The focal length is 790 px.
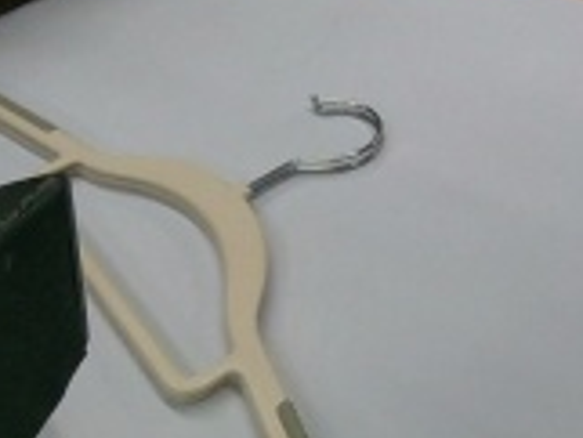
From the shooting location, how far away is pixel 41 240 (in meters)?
0.085

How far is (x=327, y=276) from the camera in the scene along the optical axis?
1.021 feet

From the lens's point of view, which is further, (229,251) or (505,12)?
(505,12)

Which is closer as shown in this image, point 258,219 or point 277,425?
point 277,425

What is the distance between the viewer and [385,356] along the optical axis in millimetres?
280

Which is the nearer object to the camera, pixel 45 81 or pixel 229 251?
pixel 229 251

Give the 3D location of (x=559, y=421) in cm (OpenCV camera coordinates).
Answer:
(8.7, 6.5, 25.1)

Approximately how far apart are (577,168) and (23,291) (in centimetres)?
29.6

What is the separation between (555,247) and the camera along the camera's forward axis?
0.304 meters

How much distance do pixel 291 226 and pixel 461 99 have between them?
4.54 inches

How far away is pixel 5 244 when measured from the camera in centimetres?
7.9

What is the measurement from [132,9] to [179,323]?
0.856 feet

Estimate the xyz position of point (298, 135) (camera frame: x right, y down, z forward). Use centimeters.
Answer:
(0.4, -4.1, 37.9)

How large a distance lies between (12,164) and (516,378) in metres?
0.257

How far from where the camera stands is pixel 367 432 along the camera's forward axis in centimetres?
26.0

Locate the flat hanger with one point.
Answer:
[204,244]

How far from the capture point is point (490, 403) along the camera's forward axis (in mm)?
260

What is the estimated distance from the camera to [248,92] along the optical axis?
41.2 centimetres
